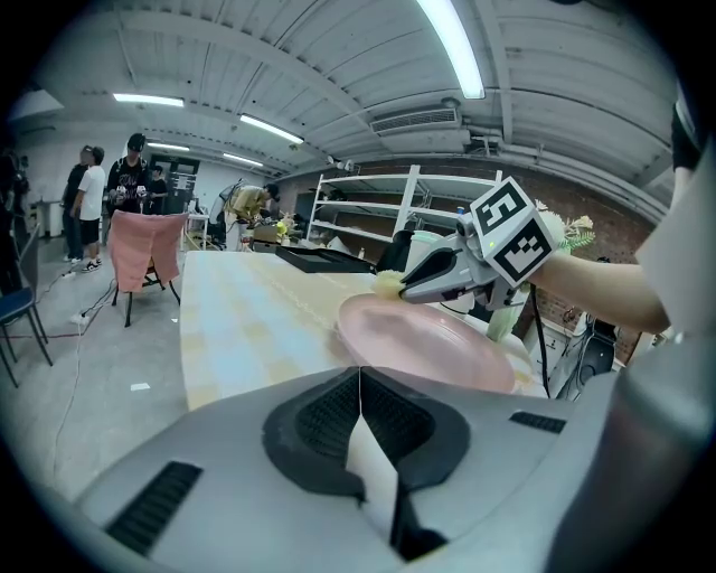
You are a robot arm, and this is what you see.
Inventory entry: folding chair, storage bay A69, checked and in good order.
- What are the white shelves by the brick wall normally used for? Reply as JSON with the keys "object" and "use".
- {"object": "white shelves", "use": "storing and displaying items"}
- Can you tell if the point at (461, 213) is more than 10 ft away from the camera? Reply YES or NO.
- NO
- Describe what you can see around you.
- You are looking across a table with a pale yellow and white checked covering in a large room with a white ceiling and strip lights. A person's arm reaches in from the right with a second gripper that carries black-and-white square markers, near a pink plate. Several people stand in the background on the left, and there are white shelves against a brick wall.
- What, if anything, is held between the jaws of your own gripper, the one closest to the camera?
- A thin, flat white piece
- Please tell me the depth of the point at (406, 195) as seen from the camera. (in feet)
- Around 6.3 ft.
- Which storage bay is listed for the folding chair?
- Bay A69
